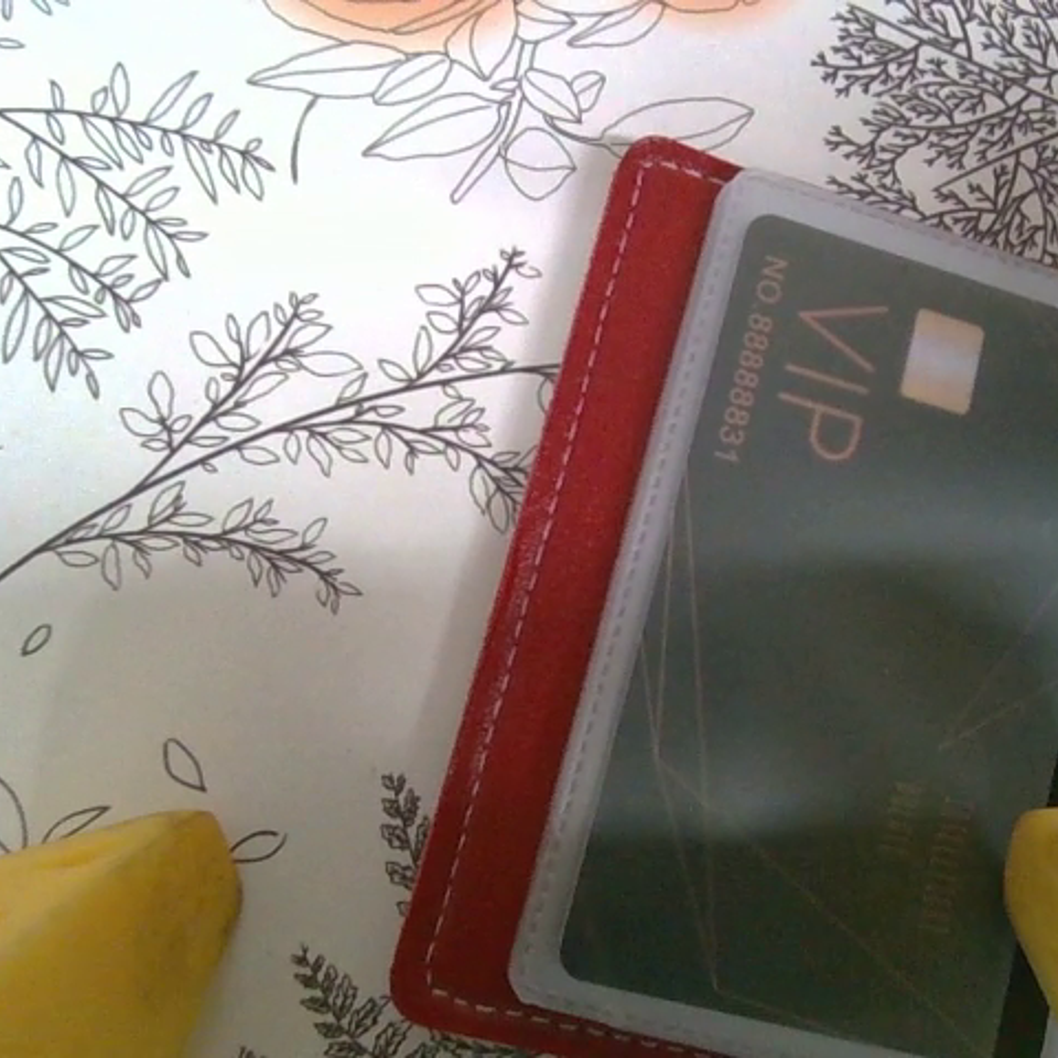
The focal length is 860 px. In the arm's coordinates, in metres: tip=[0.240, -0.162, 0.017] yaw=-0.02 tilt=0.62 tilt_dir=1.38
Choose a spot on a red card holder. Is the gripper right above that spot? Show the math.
Red card holder: at (450, 986)
Going straight down, the gripper lands at: (647, 844)
Gap right in the image ≈ -0.022 m
Gap up in the image ≈ -0.014 m
Image right, in the arm's axes = (cos(yaw), sin(yaw)) = (cos(-0.02), sin(-0.02)) = (1.000, -0.020)
Image up, in the arm's axes = (-sin(yaw), cos(yaw)) = (0.020, 1.000)
Move = gap right · image right + gap up · image up = -0.022 · (1.000, -0.020) + (-0.014) · (0.020, 1.000) = (-0.022, -0.014) m
Goal = tip + move = (0.240, -0.162) + (-0.022, -0.014) = (0.218, -0.176) m
Length of the move = √((-0.022)² + (-0.014)²) = 0.026 m
Lined up (within 0.02 m)? 0.026 ≥ 0.02, so no
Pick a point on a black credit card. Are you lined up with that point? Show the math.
Black credit card: at (876, 660)
Going straight down, the gripper lands at: (647, 844)
Gap right in the image ≈ 0.025 m
Gap up in the image ≈ 0.019 m
Image right, in the arm's axes = (cos(yaw), sin(yaw)) = (cos(-0.02), sin(-0.02)) = (1.000, -0.020)
Image up, in the arm's axes = (-sin(yaw), cos(yaw)) = (0.020, 1.000)
Move = gap right · image right + gap up · image up = 0.025 · (1.000, -0.020) + 0.019 · (0.020, 1.000) = (0.025, 0.018) m
Goal = tip + move = (0.240, -0.162) + (0.025, 0.018) = (0.265, -0.144) m
Length of the move = √(0.025² + 0.018²) = 0.031 m
Lined up (within 0.02 m)? 0.031 ≥ 0.02, so no
